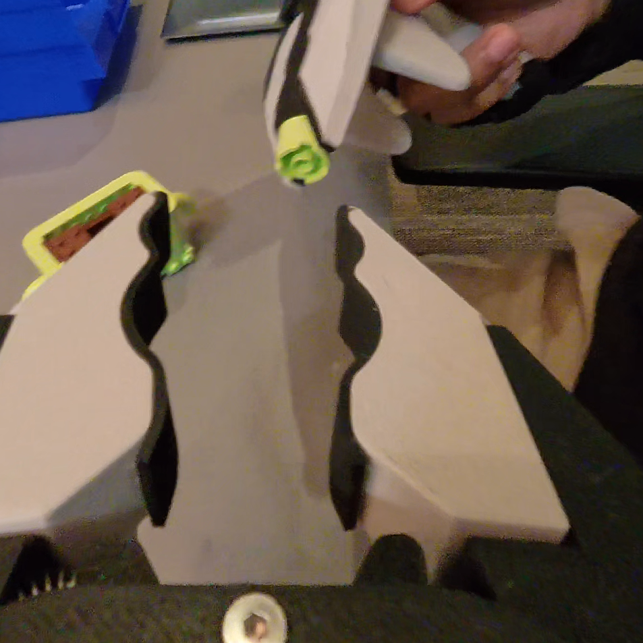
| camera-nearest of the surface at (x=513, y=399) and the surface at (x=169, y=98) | the surface at (x=513, y=399) |
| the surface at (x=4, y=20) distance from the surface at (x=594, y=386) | 35.6 cm |
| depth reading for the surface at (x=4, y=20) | 28.7 cm |
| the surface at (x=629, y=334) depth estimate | 19.1 cm |
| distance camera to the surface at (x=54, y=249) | 22.1 cm |
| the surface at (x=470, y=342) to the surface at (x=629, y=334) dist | 12.3 cm |
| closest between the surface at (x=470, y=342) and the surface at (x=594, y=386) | the surface at (x=470, y=342) |
